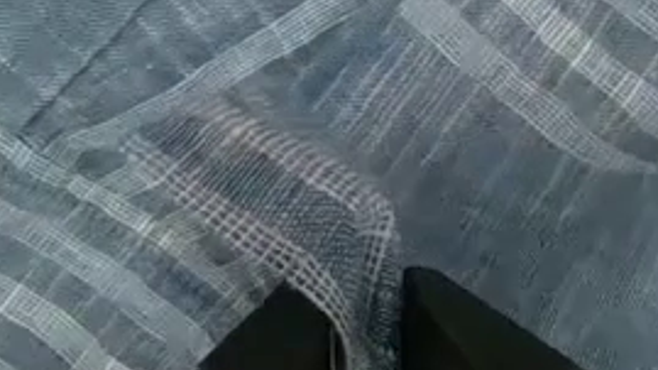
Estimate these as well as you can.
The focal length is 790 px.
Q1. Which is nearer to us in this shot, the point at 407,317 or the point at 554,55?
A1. The point at 407,317

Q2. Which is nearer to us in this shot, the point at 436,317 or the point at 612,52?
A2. The point at 436,317

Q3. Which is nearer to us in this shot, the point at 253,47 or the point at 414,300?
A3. The point at 414,300

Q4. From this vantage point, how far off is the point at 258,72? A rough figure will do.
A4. About 16cm

